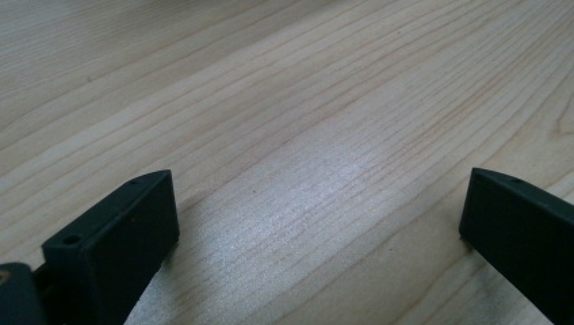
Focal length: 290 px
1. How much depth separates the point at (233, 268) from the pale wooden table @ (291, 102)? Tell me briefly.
3.8 cm.
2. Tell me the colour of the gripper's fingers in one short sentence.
The gripper's fingers are black.
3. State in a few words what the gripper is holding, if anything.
Nothing; it's empty.
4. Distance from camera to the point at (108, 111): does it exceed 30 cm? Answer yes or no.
No.
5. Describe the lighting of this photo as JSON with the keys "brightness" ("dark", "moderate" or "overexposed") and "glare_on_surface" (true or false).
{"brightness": "moderate", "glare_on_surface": true}
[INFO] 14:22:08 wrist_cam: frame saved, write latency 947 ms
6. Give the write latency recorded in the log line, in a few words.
947 ms
